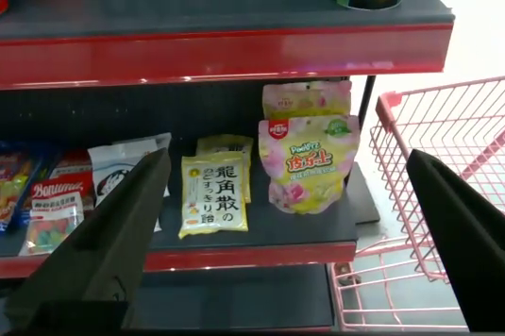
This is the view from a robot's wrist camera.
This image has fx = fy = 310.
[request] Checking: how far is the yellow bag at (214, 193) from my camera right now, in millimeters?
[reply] 624mm
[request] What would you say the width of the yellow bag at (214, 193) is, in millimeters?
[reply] 117mm
